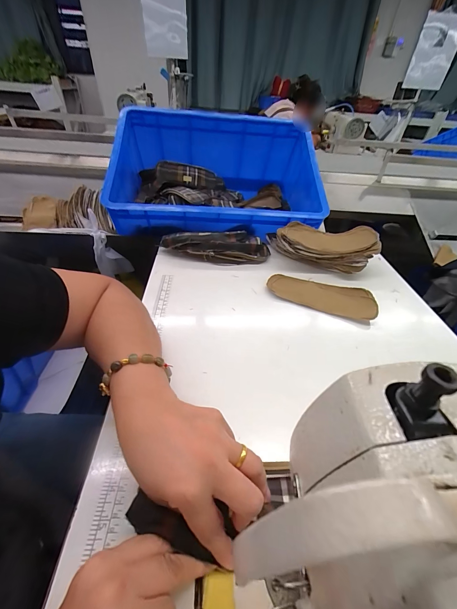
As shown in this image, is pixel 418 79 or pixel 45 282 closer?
pixel 45 282

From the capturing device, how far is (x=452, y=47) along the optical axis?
50.61 inches

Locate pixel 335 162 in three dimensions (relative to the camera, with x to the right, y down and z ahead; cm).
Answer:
(53.5, -70.7, 129.6)

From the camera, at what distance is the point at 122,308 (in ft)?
1.13

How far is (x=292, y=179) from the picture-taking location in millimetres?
845

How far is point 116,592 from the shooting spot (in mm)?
148

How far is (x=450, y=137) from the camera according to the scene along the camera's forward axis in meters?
1.35

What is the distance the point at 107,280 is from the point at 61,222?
469 mm

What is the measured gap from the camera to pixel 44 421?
0.42 m

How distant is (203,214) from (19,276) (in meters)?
0.40

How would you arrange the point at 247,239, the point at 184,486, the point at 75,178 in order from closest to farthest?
the point at 184,486
the point at 247,239
the point at 75,178

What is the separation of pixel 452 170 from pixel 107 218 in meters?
1.20

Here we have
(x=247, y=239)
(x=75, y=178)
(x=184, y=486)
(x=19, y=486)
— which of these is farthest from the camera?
(x=75, y=178)

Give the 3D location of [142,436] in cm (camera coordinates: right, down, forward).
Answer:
(-7.1, 11.0, 21.6)

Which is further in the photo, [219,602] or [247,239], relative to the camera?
[247,239]

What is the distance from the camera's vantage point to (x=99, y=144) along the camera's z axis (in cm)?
84.2

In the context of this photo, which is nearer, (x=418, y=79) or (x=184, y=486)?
(x=184, y=486)

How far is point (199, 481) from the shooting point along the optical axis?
19.1cm

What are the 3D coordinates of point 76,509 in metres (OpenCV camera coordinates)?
(-0.137, 0.185, 0.235)

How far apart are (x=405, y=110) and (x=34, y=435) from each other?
2224 millimetres

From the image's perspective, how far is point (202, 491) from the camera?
0.19 meters

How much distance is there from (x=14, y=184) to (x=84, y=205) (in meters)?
0.30

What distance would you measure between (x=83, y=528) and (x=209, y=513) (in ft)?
0.40
